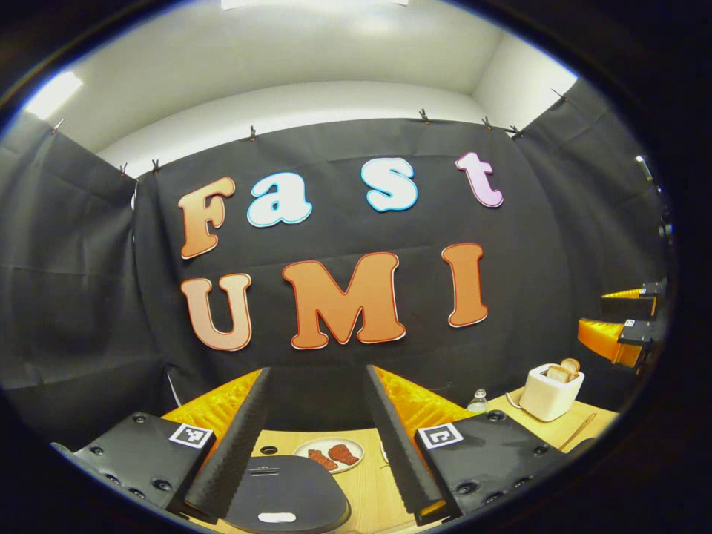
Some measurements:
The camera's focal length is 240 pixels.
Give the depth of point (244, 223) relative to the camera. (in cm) The camera is 79.3 cm from point (244, 223).
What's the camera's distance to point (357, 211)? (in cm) 78.8 cm.
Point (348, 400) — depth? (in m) Its depth is about 0.692 m.
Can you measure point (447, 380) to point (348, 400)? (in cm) About 34.1 cm, straight-line.
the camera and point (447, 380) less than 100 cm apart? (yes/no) Yes.
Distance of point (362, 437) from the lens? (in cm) The camera is 59.5 cm from point (362, 437).
